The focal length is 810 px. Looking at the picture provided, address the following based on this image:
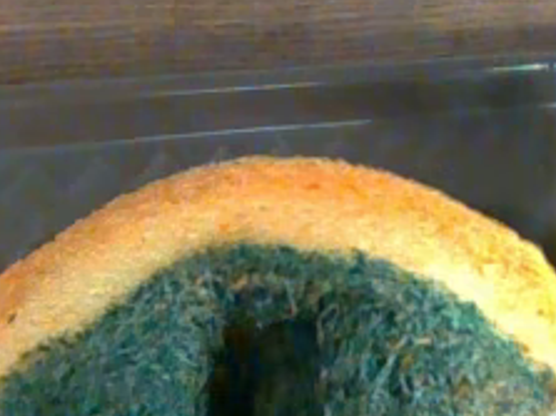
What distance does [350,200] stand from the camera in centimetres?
7.5

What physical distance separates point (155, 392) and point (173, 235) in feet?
0.046

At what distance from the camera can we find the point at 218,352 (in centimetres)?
7.3

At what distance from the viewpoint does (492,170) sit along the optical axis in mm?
263

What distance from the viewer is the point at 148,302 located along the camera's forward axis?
0.072m

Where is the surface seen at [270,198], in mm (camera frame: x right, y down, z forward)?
(-1, -1, 75)

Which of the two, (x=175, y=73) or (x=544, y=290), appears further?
(x=175, y=73)

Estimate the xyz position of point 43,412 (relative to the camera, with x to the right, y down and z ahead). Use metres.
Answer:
(-0.021, 0.018, 0.073)

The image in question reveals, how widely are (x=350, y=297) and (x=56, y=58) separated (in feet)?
0.593

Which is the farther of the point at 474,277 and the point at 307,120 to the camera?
the point at 307,120

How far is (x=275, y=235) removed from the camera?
0.073 meters

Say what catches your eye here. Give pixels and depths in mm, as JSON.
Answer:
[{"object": "orange-green sponge", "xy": [273, 364], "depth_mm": 73}]

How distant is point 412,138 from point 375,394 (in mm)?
193

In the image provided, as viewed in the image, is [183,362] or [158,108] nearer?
[183,362]

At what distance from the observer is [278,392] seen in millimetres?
72

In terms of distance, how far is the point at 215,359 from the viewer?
0.073 m

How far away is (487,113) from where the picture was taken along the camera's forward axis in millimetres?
264
